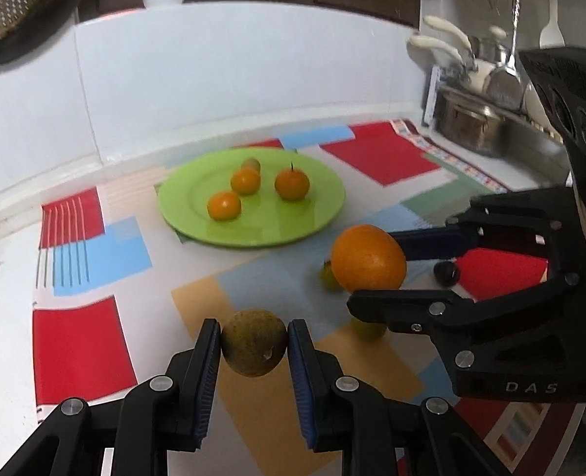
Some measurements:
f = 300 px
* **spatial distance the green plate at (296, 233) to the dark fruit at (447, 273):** 5.9 inches
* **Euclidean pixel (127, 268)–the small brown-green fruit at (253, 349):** 8.2 inches
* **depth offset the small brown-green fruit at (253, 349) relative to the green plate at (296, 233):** -7.1 inches
